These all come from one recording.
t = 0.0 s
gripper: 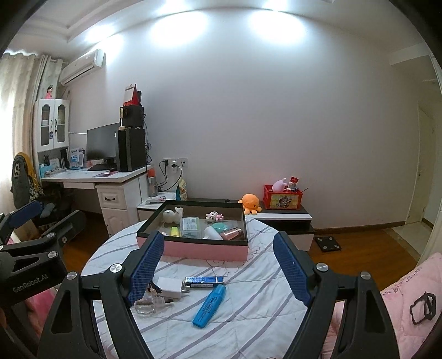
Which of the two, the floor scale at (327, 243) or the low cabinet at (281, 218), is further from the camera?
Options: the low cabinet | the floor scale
the floor scale
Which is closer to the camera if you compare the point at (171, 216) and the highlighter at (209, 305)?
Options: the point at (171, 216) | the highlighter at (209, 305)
the highlighter at (209, 305)
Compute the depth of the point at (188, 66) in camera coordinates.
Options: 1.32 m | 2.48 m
1.32 m
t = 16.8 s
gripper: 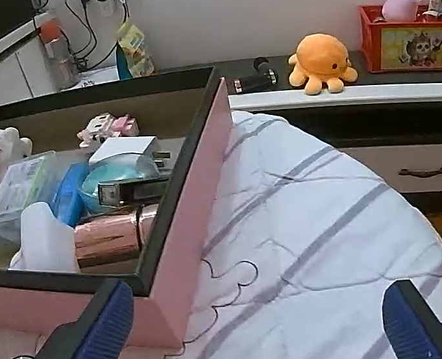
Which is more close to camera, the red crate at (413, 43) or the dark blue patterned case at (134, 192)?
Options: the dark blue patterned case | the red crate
the dark blue patterned case
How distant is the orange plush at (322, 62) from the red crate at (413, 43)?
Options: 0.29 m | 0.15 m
0.29 m
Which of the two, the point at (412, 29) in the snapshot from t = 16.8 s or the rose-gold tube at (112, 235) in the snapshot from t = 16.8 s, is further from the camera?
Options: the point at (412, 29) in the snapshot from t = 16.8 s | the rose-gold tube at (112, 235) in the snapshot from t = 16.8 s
the point at (412, 29) in the snapshot from t = 16.8 s
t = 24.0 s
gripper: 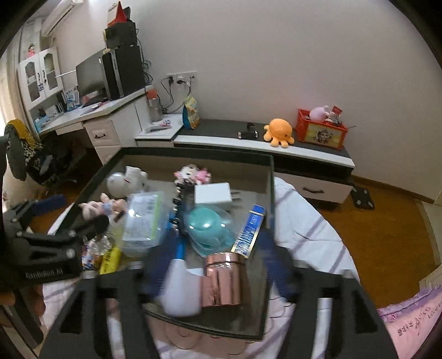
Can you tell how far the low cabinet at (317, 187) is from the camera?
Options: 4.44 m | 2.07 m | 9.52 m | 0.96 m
0.96 m
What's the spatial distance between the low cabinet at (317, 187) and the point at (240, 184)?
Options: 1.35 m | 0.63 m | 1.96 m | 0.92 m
0.92 m
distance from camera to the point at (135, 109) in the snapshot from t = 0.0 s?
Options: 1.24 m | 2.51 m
1.24 m
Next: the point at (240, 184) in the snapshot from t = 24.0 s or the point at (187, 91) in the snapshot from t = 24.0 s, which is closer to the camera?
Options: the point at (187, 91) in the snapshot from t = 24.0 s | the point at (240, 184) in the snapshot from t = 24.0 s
the point at (240, 184) in the snapshot from t = 24.0 s
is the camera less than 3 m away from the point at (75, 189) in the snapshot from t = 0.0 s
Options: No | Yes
Yes
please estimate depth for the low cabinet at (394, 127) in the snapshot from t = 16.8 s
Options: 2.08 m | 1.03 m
1.03 m
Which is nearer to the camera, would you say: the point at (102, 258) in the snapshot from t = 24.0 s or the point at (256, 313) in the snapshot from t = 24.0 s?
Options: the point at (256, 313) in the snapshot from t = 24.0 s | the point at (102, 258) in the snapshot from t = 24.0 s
the point at (256, 313) in the snapshot from t = 24.0 s
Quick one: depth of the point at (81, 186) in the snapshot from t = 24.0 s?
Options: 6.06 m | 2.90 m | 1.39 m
1.39 m
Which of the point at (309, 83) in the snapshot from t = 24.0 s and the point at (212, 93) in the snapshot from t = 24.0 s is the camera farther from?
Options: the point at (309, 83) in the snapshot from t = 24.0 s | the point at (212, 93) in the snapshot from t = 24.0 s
the point at (212, 93) in the snapshot from t = 24.0 s
